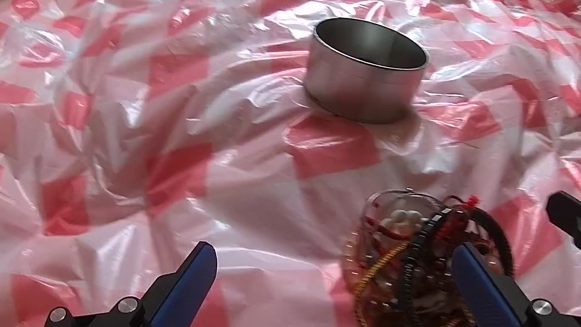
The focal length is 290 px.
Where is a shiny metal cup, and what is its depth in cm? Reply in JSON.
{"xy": [366, 70], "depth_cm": 19.0}
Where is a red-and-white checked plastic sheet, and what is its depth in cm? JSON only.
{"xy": [129, 126], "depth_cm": 17.4}
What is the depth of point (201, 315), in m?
0.127
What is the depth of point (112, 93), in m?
0.183
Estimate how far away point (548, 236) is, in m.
0.160
